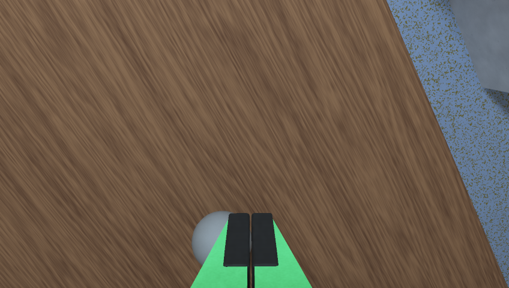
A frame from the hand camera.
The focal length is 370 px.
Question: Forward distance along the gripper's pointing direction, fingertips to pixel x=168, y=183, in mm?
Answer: approx. 114 mm

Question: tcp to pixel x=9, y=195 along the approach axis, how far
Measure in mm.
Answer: approx. 113 mm

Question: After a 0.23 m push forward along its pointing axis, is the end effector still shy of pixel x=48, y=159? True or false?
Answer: false

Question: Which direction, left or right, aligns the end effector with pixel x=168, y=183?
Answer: left

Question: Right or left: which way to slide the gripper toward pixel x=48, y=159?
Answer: left

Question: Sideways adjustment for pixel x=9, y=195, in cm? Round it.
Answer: 16 cm to the left

